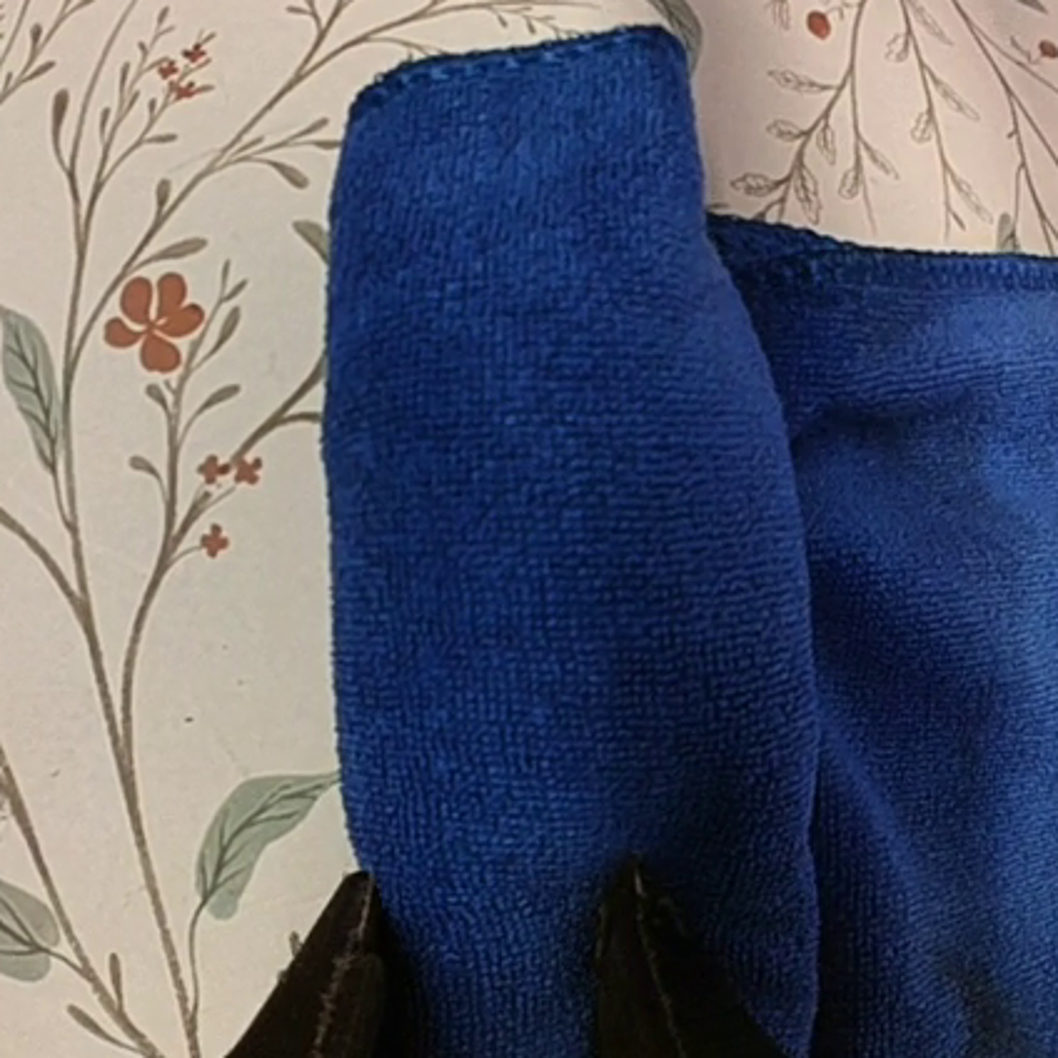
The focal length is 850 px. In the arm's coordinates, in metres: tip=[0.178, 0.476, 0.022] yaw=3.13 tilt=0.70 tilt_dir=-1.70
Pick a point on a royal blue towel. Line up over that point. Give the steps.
Royal blue towel: at (907, 784)
Spot straight below the gripper: (496, 903)
Offset right in the image ≈ 0.057 m
Offset up in the image ≈ 0.009 m
Image right, in the arm's axes = (cos(yaw), sin(yaw)) = (cos(3.13), sin(3.13)) = (-1.000, 0.012)
Image up, in the arm's axes = (-sin(yaw), cos(yaw)) = (-0.012, -1.000)
Move = offset right * image right + offset up * image up = 0.057 * (-1.000, 0.012) + 0.009 * (-0.012, -1.000) = (-0.057, -0.008) m
Target = tip + move = (0.178, 0.476) + (-0.057, -0.008) = (0.121, 0.468) m
Length of the move = sqrt((-0.057)^2 + (-0.008)^2) = 0.058 m
Lined up to begin with (within 0.02 m)? 0.058 >= 0.02, so no
